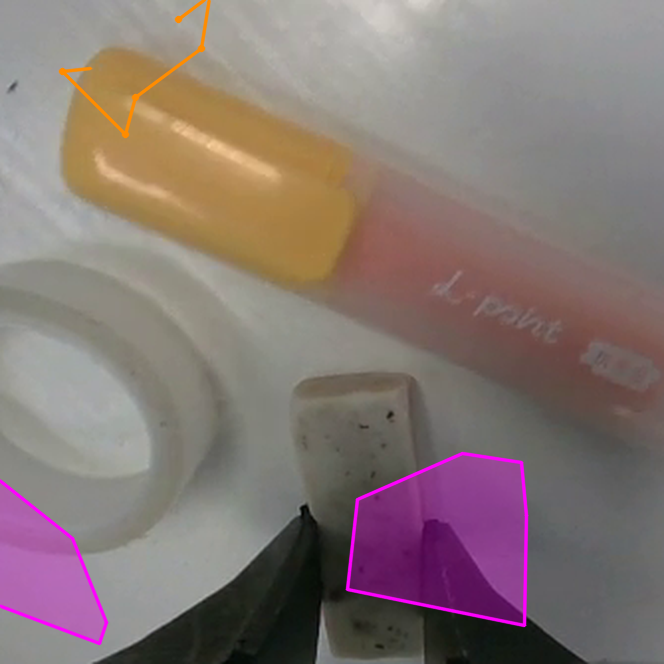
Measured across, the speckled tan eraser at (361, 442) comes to 0.02 m.
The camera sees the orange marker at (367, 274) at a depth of 0.12 m.
